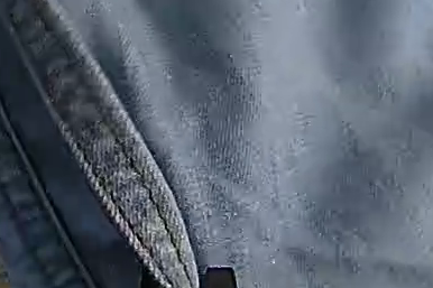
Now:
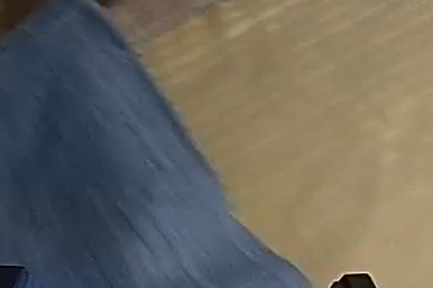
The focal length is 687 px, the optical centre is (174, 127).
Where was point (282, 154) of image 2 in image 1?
out of view
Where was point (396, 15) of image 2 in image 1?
out of view
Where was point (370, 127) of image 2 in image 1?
out of view
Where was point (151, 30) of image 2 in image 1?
out of view
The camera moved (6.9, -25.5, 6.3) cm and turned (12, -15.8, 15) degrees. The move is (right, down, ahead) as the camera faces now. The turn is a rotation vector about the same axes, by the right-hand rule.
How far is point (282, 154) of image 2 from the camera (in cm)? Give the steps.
In image 1: out of view, so can't triangulate
Depth by eye ≈ 27.1 cm
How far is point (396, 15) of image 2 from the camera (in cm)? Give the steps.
In image 1: out of view, so can't triangulate
Depth by eye ≈ 30.2 cm
